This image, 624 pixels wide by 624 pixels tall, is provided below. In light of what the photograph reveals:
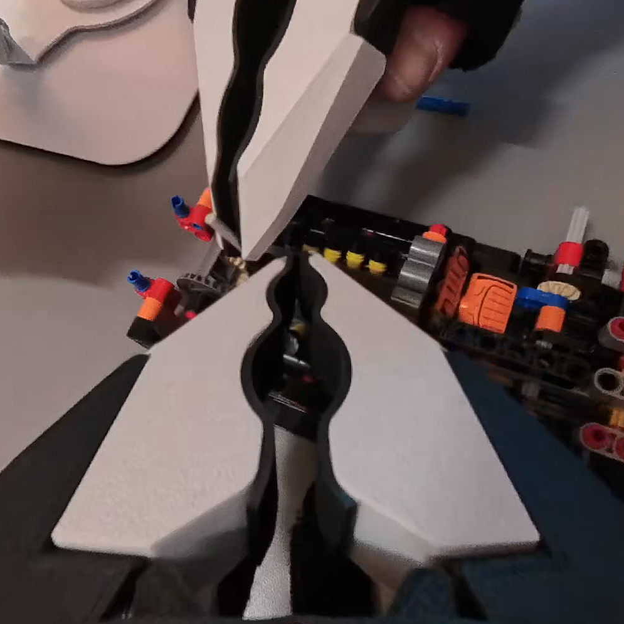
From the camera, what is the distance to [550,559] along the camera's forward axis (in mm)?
63

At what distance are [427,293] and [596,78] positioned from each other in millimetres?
138

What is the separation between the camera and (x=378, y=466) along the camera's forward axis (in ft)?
0.242

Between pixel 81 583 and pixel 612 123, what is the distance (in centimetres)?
23.3

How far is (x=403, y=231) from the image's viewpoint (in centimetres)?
17.1

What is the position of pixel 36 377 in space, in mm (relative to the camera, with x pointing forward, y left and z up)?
(204, 114, -27)

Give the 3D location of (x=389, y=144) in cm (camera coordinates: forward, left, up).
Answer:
(21.7, -3.2, 7.2)

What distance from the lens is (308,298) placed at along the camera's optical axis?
12.2cm

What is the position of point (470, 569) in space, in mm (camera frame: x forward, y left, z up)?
(62, -19, -31)

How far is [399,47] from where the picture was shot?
0.129m

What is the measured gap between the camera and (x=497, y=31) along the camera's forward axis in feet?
0.429

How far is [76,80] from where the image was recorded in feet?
0.831

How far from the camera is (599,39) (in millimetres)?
219

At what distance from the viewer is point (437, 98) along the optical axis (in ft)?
0.704
